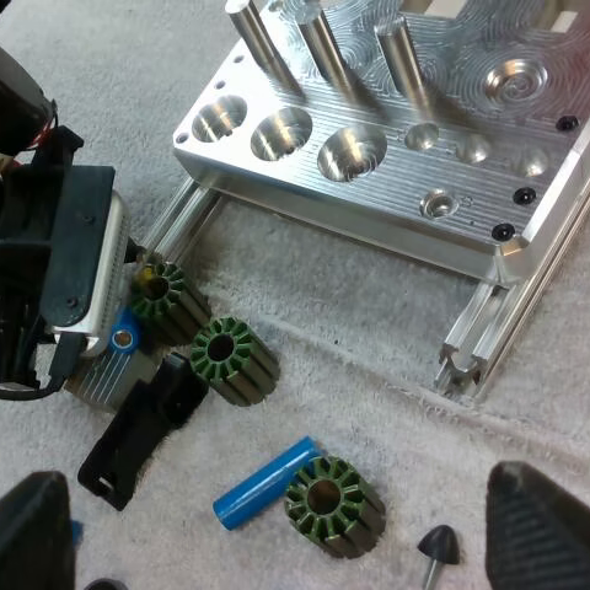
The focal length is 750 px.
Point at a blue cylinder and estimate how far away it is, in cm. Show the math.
Pixel: (263, 488)
Opposite edges: (220, 519), (319, 448)
Apparent size = sqrt((319 - 220)**2 + (519 - 448)**2) = 122 px
True size ~ 6.3 cm
Depth = focal length * true size / apparent size = 750 * 6.3 / 122 = 38.7 cm
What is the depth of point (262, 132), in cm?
46.1
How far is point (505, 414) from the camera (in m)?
0.373
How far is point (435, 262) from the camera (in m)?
0.409
